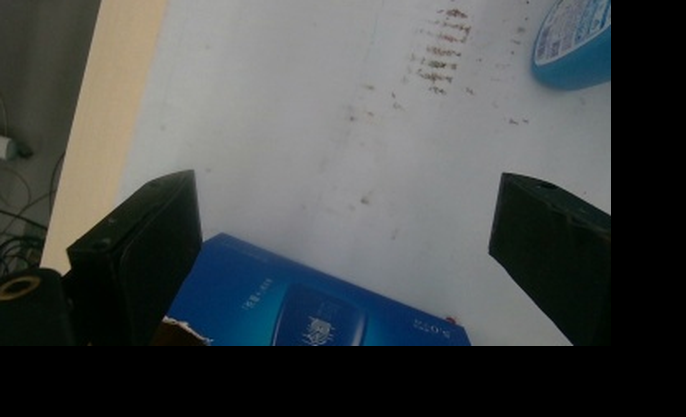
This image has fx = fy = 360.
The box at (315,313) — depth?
0.265 metres.

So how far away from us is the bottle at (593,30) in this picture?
0.209 metres.

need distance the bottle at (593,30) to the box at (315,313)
0.258 metres.

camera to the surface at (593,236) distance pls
0.061 metres.

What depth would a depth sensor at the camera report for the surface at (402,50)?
0.310 metres.

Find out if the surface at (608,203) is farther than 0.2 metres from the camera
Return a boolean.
True

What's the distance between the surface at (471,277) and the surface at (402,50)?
0.212 metres.

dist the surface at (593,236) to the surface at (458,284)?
0.289 metres.

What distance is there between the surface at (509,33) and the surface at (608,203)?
0.164 metres.

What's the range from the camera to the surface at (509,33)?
0.294 metres.

